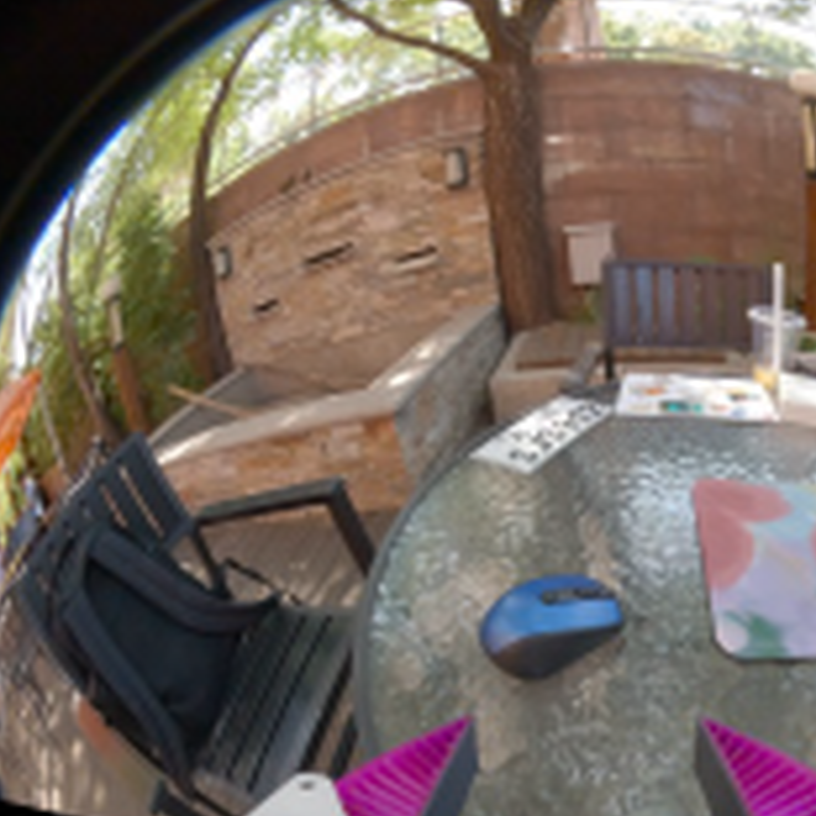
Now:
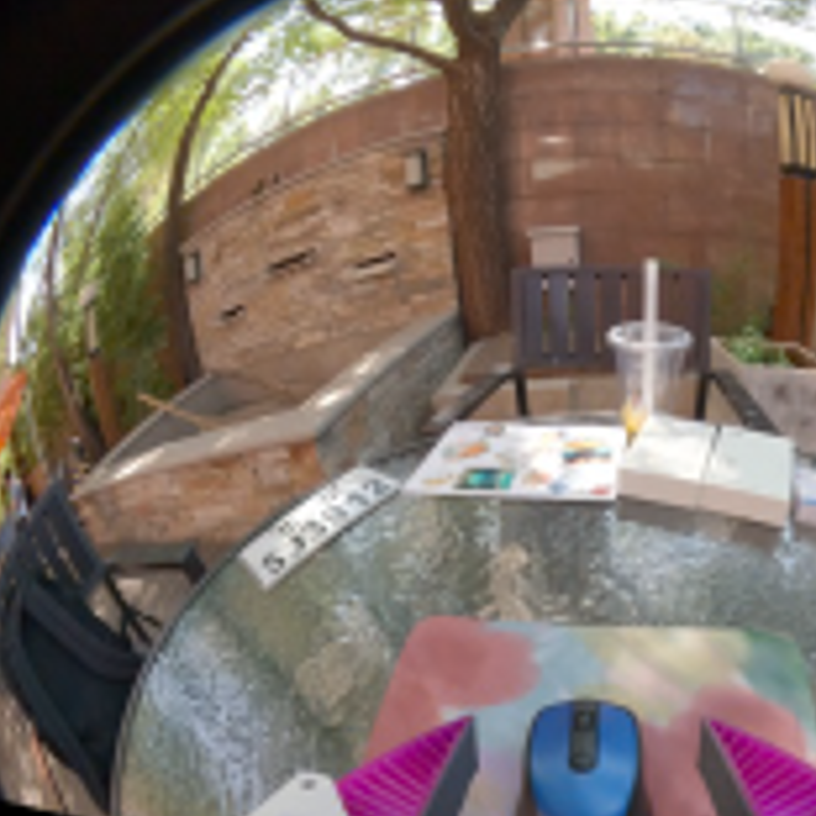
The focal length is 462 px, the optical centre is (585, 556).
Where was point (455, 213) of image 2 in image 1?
[495, 210]
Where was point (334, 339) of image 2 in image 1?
[373, 332]
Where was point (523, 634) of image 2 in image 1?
[769, 486]
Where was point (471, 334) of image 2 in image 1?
[513, 326]
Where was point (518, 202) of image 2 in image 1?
[554, 200]
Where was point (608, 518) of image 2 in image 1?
[777, 435]
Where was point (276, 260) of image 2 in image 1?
[312, 255]
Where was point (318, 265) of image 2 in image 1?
[355, 260]
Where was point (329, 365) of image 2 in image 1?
[369, 357]
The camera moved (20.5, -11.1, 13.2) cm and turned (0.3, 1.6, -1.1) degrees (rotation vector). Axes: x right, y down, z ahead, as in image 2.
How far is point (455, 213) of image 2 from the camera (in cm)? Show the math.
Same point in image 1: (495, 210)
Lens distortion: too large to triangulate
Estimated depth ≈ 214.8 cm
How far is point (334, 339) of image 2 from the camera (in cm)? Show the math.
Same point in image 1: (373, 332)
Lens distortion: too large to triangulate
Estimated depth ≈ 272.7 cm
